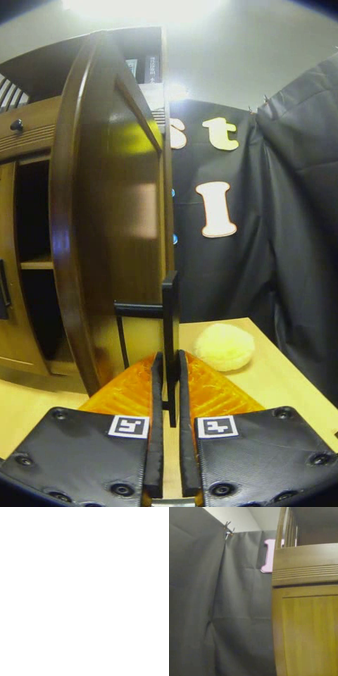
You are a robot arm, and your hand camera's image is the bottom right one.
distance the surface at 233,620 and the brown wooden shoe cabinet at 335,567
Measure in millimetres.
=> About 910 mm.
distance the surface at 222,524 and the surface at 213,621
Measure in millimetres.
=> About 1095 mm.
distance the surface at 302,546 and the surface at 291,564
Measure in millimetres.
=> About 88 mm.
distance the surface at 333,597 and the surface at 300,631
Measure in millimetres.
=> About 158 mm.
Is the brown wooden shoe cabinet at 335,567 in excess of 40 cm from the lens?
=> Yes.
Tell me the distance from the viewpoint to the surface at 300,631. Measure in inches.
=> About 19.2 in.
